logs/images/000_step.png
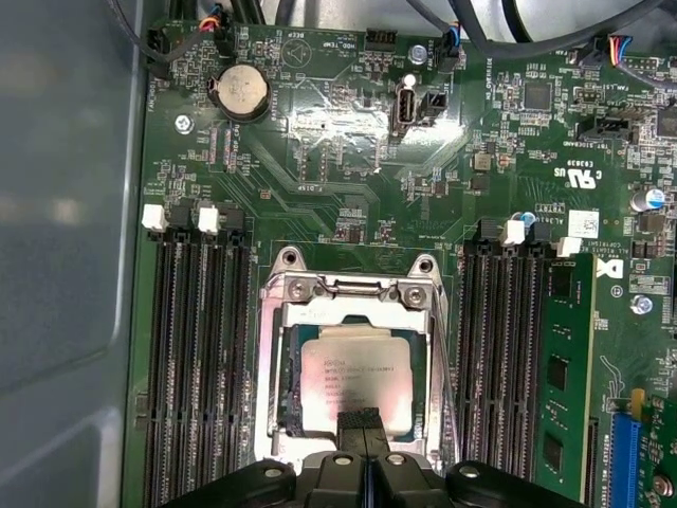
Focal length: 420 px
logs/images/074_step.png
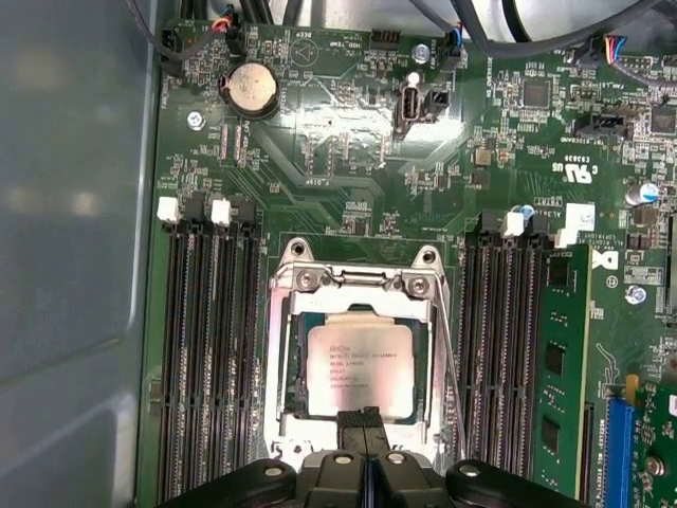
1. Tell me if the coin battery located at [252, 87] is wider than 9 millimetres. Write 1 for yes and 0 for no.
1
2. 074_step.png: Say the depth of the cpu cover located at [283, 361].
174 millimetres
